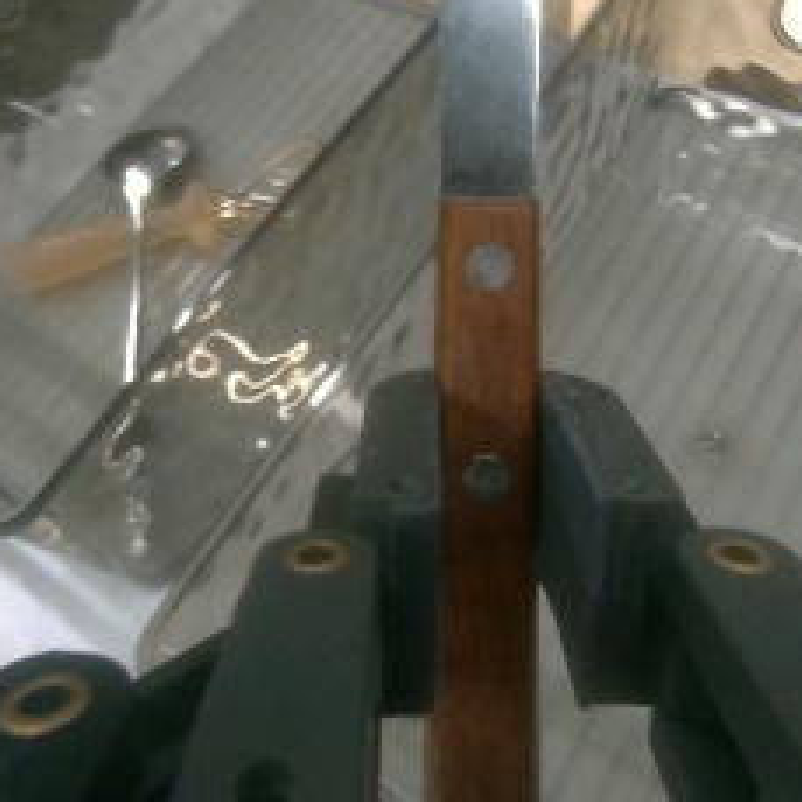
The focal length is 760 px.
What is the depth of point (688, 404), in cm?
23.4
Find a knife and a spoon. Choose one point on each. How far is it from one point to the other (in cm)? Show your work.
Knife: pixel (485, 330), depth ≈ 8.5 cm
Spoon: pixel (138, 225), depth ≈ 28.2 cm
Gap in the image plane ≈ 12.3 cm
Depth gap = 28.2 − 8.5 = 19.7 cm
Distance = √(gap in the image plane² + depth gap²) = √(12.3² + 19.7²) = 23.2 cm
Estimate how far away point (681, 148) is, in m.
0.275
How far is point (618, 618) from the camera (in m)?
0.071
